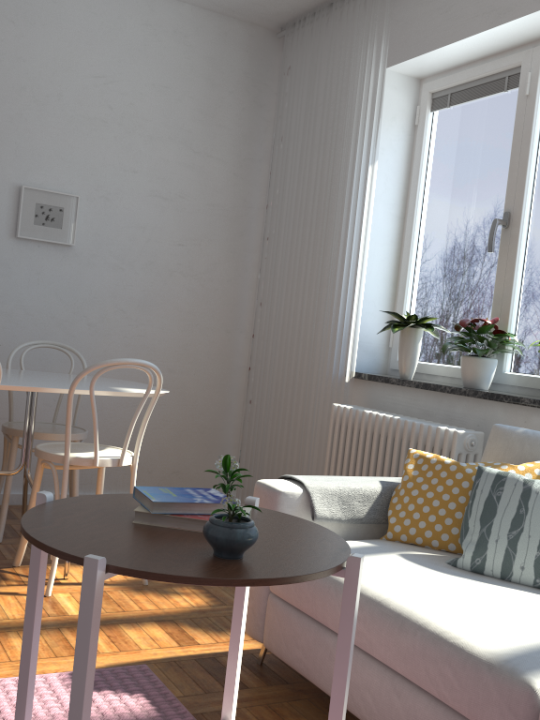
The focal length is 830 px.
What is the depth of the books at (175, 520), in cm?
164.5
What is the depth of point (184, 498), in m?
1.640
